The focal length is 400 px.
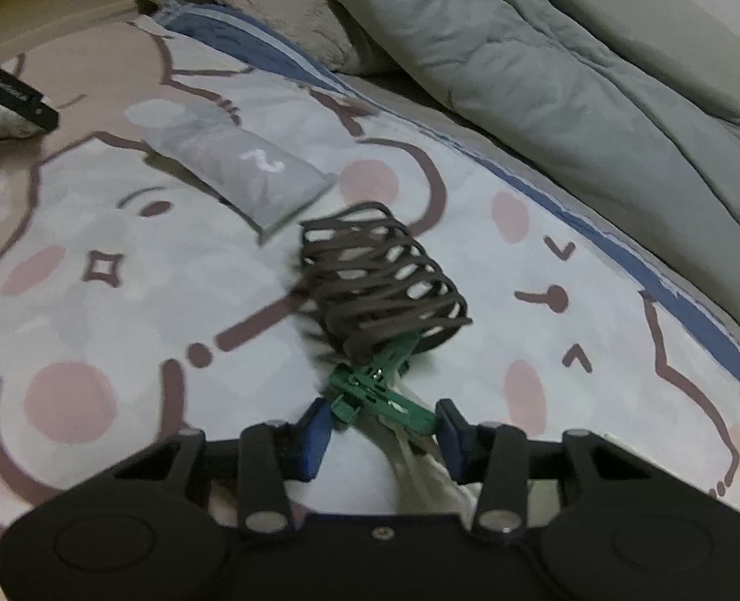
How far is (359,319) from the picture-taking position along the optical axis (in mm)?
156

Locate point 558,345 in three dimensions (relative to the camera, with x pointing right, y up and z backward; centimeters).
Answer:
(11.6, -2.7, -22.5)

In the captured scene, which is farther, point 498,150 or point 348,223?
point 498,150

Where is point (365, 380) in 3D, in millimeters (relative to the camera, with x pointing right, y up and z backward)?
(-2, -29, -142)

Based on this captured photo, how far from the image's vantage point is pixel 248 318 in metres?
0.194

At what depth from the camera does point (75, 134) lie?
25.2 cm

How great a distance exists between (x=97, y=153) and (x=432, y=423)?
0.309 metres

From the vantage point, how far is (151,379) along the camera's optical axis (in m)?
0.157

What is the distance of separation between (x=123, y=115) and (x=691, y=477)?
53.2 centimetres

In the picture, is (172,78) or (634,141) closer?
(172,78)

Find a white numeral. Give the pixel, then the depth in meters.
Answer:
(272,167), 0.240 meters

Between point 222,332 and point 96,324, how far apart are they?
68 mm

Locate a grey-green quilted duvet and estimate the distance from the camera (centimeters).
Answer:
[565, 61], 40.2 centimeters

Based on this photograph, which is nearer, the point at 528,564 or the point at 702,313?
the point at 528,564

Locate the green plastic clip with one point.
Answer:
(375, 390)

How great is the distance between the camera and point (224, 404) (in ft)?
0.528

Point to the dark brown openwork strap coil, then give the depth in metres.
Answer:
(380,286), 0.165 metres

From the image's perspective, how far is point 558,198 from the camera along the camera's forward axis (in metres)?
0.378

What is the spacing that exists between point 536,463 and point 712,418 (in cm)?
25.7

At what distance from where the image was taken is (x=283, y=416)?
0.540 feet

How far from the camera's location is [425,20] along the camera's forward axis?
38.4cm
